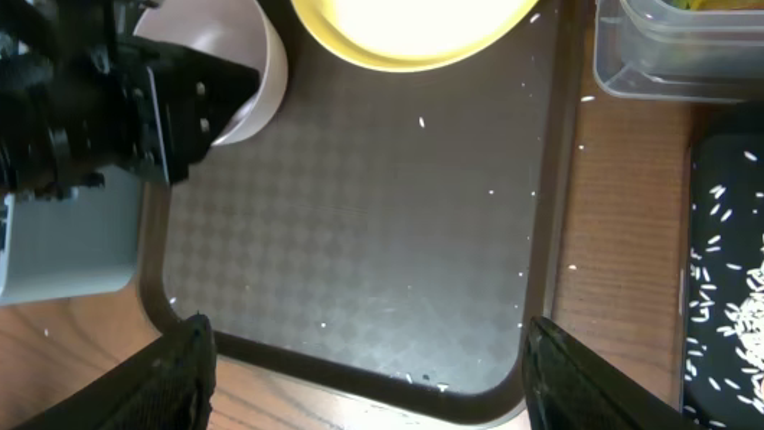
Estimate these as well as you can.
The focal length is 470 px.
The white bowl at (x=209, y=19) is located 33.0 cm from the end effector's fingertips.
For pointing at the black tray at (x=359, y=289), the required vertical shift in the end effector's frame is down.
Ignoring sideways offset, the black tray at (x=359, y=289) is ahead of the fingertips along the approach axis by 18.6 cm.
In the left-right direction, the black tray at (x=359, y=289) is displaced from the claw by 0.4 cm left.
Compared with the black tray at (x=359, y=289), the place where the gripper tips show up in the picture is lower.
